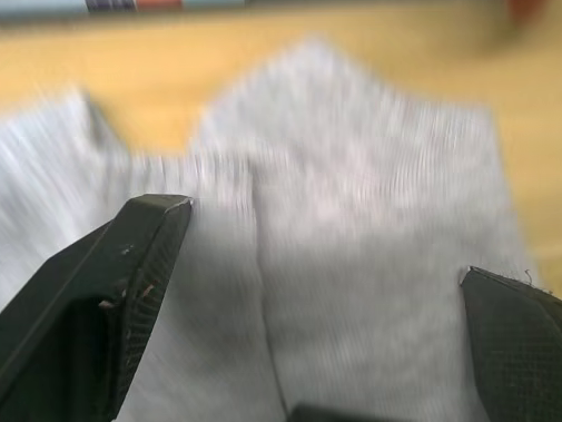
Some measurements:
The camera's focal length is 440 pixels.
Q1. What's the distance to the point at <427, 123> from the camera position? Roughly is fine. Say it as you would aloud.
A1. twelve centimetres

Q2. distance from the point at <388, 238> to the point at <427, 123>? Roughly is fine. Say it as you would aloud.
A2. four centimetres

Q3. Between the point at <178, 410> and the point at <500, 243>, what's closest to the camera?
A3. the point at <178, 410>

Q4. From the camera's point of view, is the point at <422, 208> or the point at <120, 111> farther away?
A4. the point at <120, 111>

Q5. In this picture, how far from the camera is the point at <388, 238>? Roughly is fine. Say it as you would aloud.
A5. eleven centimetres

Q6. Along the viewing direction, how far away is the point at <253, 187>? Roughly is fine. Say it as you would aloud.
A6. eleven centimetres

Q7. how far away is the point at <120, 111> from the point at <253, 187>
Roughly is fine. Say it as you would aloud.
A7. five centimetres

